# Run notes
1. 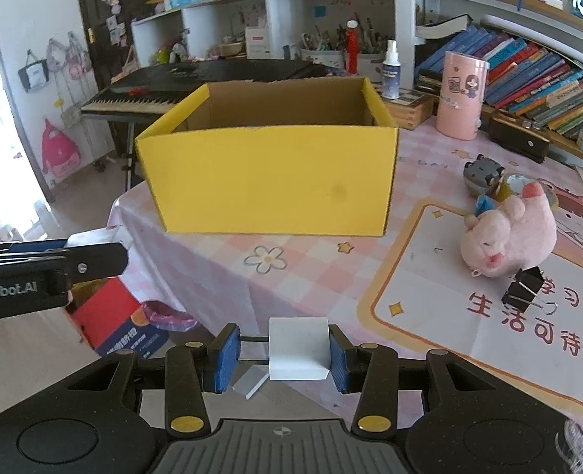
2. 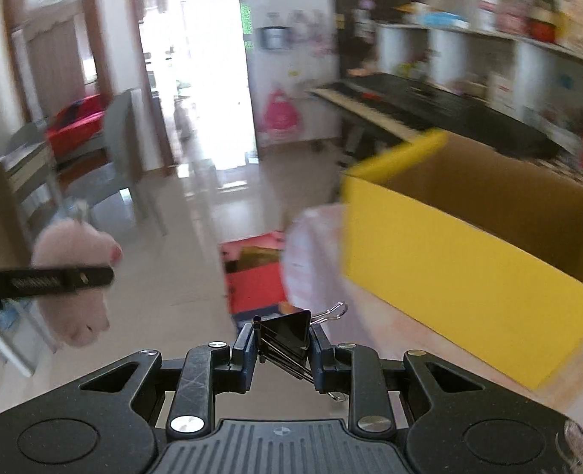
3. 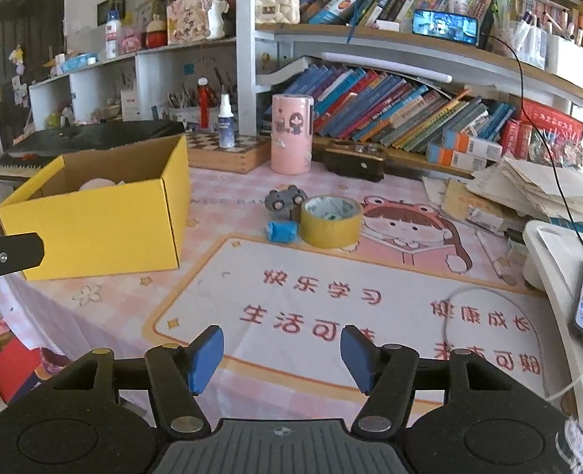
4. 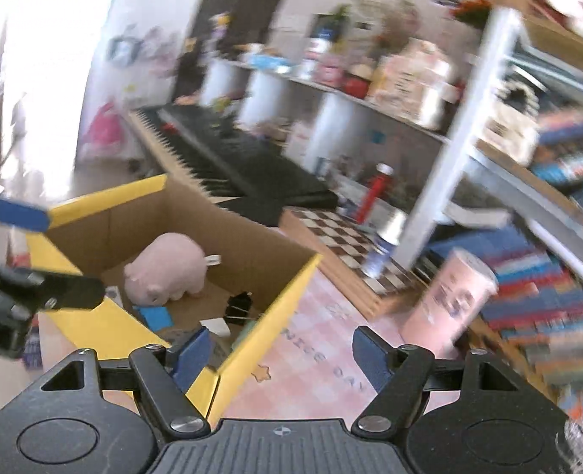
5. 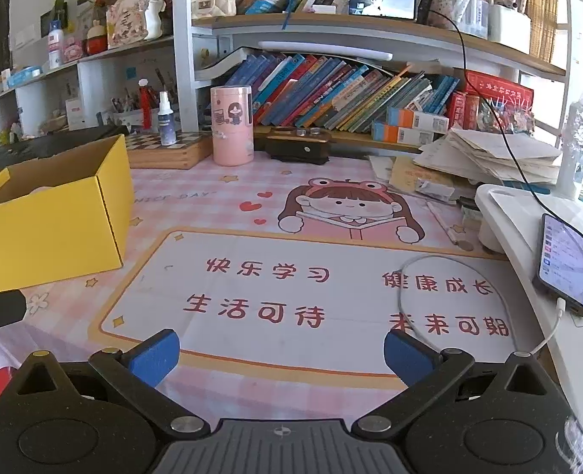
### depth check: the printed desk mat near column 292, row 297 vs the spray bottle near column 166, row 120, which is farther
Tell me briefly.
The more distant is the spray bottle.

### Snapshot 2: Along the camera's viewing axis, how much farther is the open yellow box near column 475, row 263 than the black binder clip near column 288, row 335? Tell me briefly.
Something like 83 millimetres.

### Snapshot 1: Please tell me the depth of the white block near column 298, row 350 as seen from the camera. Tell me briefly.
Roughly 124 millimetres.

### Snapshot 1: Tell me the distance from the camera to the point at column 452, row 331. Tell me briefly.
Its depth is about 230 millimetres.

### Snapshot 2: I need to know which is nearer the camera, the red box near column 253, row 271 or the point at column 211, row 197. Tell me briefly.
Going with the red box near column 253, row 271.

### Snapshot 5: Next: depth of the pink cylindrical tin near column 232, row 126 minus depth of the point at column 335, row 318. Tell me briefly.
308 millimetres, approximately.

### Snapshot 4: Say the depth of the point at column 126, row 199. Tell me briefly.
Roughly 351 millimetres from the viewpoint.

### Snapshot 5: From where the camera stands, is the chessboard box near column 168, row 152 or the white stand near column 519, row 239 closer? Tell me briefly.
Closer: the white stand

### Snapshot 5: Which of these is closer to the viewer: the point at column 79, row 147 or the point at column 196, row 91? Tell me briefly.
That's the point at column 79, row 147.

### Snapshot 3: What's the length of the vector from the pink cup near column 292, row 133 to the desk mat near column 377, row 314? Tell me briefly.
About 419 millimetres, straight-line.

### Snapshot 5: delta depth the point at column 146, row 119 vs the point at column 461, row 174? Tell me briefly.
Depth difference is 185 millimetres.

